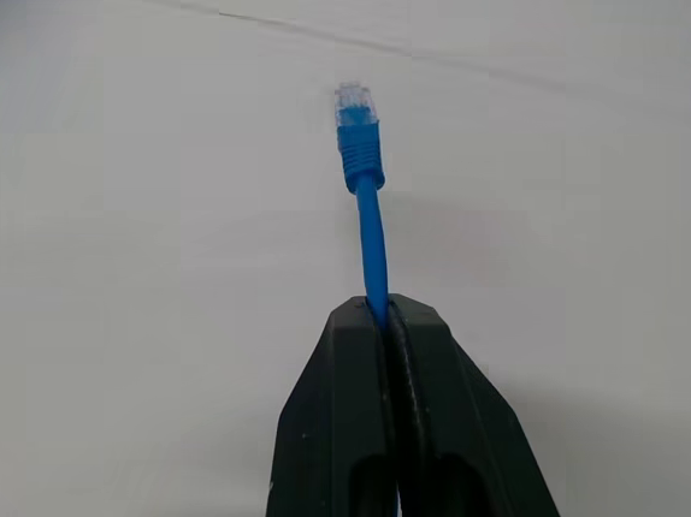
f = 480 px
In this picture, how far from the camera is the spot at (373, 119)? I need it in millimeters. Answer in a sentence.
Answer: The camera is 109 mm from the spot at (373, 119).
Do you think the spot at (405, 310) or the spot at (283, 485) is closer to the camera? Tell me briefly.
Answer: the spot at (283, 485)
Quick one: depth of the spot at (515, 443)? I need it in millimeters. Answer in a sentence.
Answer: It's 62 mm away.
